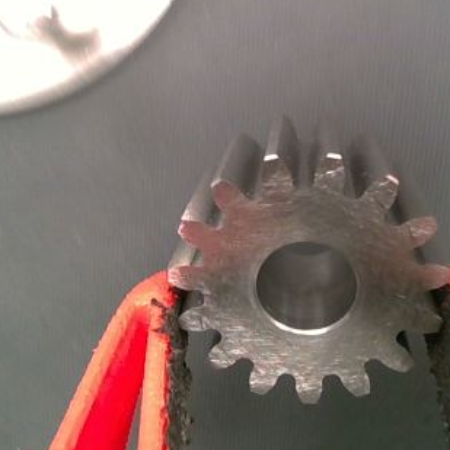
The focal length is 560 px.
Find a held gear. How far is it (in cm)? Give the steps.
Position in the image: (305, 275)
Endpoints: (222, 162), (375, 359)
Size in the image = √((375 − 222)² + (359 − 162)²) = 249 px
Actual size ≈ 3.8 cm
Depth = focal length × actual size ÷ size in the image = 560 × 3.8 ÷ 249 = 8.5 cm
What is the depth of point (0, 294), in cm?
15.4
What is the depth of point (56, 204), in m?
0.149
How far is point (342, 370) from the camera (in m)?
0.086
